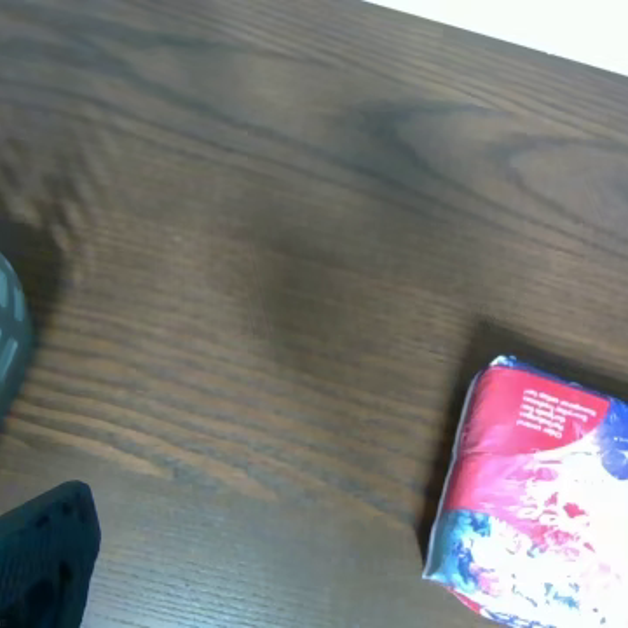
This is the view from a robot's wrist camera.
[request] Forward gap along the tool axis between gripper tips and the red-and-purple pack near (562, 456)? In inches, please.
[reply] About 6.0 in, forward only.
[request] How much do the fingers need to go left or right to get in line with the red-and-purple pack near (562, 456)? In inches, please.
[reply] 3.9 in to the right to line up with the red-and-purple pack near (562, 456).
